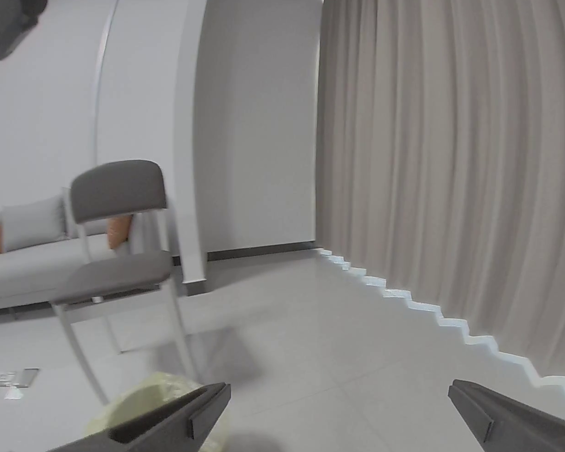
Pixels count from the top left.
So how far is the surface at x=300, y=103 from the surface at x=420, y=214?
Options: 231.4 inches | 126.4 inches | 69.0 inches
69.0 inches
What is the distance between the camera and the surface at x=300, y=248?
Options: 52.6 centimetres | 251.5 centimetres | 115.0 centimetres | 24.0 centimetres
251.5 centimetres
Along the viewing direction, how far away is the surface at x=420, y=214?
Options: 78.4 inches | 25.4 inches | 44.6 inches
44.6 inches
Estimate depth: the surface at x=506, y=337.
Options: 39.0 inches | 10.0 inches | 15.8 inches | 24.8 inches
24.8 inches
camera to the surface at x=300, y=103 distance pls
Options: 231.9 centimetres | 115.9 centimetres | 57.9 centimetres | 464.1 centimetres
231.9 centimetres
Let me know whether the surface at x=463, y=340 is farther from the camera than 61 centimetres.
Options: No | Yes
Yes
